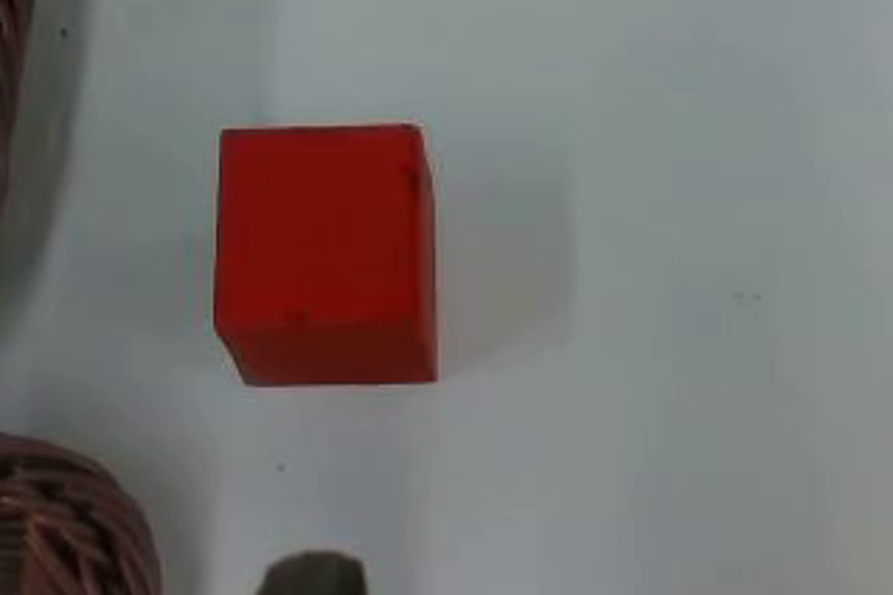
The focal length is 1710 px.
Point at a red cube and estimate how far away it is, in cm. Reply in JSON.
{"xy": [327, 251], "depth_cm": 39.1}
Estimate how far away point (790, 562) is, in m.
0.405
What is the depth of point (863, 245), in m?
0.437
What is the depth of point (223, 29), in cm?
47.4
